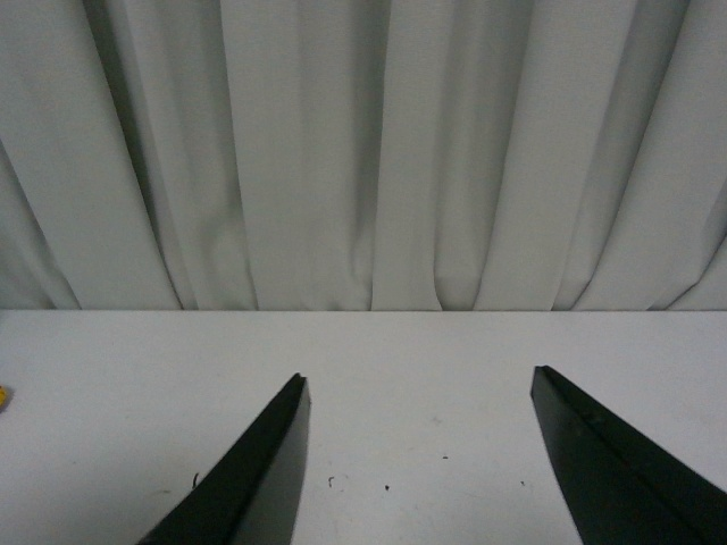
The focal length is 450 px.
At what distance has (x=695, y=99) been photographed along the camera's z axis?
0.406 meters

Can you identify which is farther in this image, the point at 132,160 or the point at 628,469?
the point at 132,160

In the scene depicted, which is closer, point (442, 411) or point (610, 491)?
point (610, 491)

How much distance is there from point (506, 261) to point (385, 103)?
8.92 inches

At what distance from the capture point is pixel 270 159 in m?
0.445

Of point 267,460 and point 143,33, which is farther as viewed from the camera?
point 143,33

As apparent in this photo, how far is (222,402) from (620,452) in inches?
16.86

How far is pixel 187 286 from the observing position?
1.857 feet

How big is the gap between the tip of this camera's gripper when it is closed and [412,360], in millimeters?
407

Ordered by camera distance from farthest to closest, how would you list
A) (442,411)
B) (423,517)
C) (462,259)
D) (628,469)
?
(462,259), (442,411), (423,517), (628,469)

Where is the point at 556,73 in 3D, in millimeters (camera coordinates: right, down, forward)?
(167, -178, 390)

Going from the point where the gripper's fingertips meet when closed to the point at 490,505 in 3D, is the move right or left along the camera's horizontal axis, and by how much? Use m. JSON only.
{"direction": "right", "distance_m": 0.090}

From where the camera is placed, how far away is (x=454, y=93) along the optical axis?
415 millimetres

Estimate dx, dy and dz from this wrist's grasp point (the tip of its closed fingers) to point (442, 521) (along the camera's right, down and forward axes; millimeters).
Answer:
(51, 161, 238)

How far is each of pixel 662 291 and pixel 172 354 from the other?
23.04 inches

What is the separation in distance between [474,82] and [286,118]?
178 mm

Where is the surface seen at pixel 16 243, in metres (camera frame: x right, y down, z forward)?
(-0.409, -0.041, 0.527)

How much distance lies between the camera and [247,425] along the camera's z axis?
9.0 cm

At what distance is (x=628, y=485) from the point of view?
0.234 feet

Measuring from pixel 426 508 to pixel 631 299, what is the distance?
0.380m

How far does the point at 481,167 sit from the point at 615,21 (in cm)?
16.3

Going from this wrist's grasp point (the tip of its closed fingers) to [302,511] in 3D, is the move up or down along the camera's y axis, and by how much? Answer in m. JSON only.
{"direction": "down", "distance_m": 0.158}

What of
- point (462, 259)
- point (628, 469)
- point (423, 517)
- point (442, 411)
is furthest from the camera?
point (462, 259)

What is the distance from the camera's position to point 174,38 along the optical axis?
0.402 meters

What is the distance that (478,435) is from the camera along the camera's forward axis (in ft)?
1.339

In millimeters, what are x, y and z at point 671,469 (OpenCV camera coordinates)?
(45, 28, 65)

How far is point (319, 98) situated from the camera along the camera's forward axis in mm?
418
